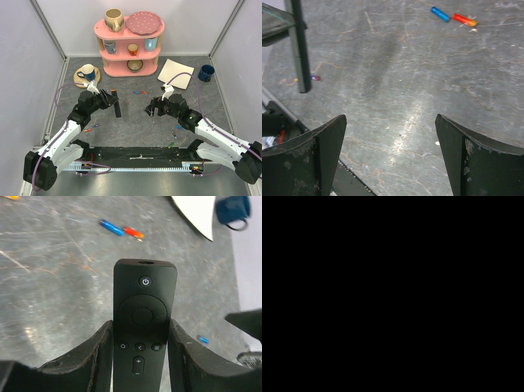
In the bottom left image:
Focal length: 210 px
What's the depth to the remote control at 144,302, in cm?
Seen from the camera, the remote control at 144,302 lies at a depth of 13.1 centimeters.

what is distance of point 132,375 to the camera
I need it in cm.
The distance between the camera and point 132,375 comes out to 15.6 centimeters.

Which is nearer to the camera, would you say: point 237,377 or point 172,283?
Between point 172,283 and point 237,377, the nearer to the camera turns out to be point 237,377.

How long would a straight line from the remote control at 144,302 to point 138,364 be, in cm?
The straight-line distance between the remote control at 144,302 and point 138,364 is 5.1 centimeters.

